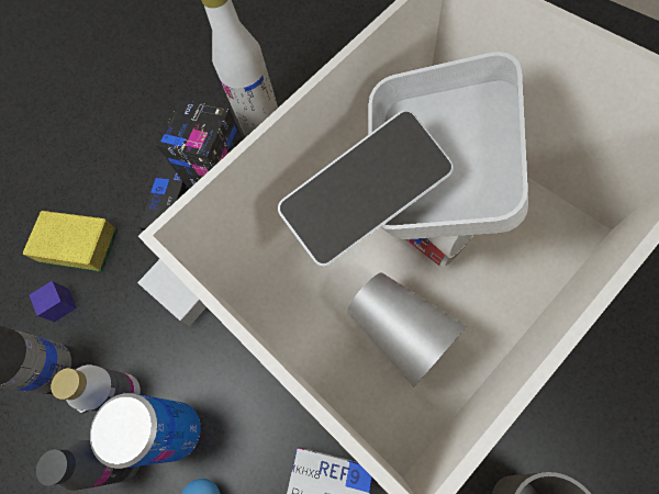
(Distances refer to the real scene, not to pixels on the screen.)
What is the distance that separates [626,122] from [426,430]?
1.198 ft

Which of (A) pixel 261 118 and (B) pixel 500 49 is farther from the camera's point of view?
(A) pixel 261 118

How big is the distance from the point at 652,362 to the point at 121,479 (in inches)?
23.37

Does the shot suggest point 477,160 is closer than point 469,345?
Yes

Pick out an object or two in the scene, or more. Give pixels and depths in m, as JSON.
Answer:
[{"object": "box", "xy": [198, 138], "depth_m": 0.524}, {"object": "sponge", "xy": [70, 240], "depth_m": 0.590}, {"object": "tray", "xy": [471, 138], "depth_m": 0.447}]

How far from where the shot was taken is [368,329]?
1.585 ft

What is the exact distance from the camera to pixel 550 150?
0.54 meters

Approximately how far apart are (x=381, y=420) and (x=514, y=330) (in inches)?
7.23

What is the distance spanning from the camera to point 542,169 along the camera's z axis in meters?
0.57

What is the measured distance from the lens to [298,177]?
0.49 metres

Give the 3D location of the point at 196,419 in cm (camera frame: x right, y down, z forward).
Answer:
(-15.3, 19.8, 50.4)

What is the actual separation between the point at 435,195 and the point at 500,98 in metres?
0.11

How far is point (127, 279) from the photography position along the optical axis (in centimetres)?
59.9

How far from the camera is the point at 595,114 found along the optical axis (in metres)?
0.46

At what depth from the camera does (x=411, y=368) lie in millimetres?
453

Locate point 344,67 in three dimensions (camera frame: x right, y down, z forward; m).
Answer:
(0.013, -0.168, 0.431)

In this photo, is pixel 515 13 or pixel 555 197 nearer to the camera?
pixel 515 13

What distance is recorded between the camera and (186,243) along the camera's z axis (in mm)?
412
